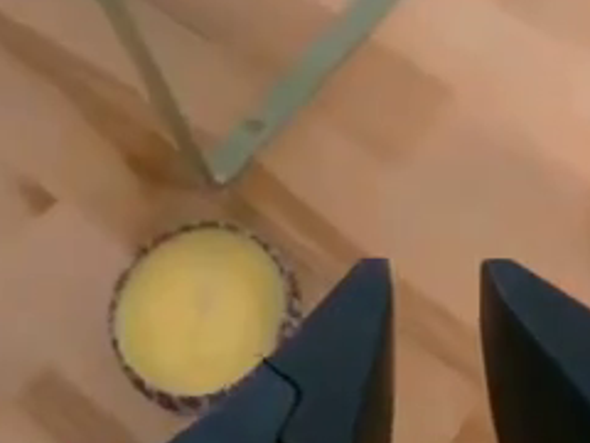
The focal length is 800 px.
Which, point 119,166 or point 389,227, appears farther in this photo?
point 119,166

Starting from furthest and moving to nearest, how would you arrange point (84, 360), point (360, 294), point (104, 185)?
1. point (104, 185)
2. point (84, 360)
3. point (360, 294)

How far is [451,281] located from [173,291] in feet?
0.321

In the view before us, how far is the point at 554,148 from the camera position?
0.992 ft

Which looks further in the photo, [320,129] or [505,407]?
[320,129]

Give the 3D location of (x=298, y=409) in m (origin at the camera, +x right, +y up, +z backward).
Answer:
(0.000, -0.015, -0.067)

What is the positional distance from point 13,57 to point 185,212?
10.9cm

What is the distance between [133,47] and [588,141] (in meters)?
0.175

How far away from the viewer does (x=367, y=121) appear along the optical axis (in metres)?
0.317

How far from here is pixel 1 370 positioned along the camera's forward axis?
0.299 meters

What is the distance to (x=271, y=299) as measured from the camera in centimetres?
26.5

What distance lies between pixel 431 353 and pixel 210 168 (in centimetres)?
11.1

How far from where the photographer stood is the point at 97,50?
0.346 m

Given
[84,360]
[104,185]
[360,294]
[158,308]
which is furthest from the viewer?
[104,185]

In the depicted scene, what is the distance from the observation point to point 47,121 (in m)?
0.336

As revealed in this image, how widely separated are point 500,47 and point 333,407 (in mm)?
281

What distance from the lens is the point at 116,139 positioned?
329 mm

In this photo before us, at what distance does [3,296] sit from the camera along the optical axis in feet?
1.015

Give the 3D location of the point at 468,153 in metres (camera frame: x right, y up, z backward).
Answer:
(0.068, 0.026, -0.307)

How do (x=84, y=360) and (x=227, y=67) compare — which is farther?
(x=227, y=67)

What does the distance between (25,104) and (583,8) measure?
0.237 m

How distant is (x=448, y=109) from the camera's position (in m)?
0.315

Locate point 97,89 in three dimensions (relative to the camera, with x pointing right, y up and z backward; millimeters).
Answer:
(-81, 55, -339)
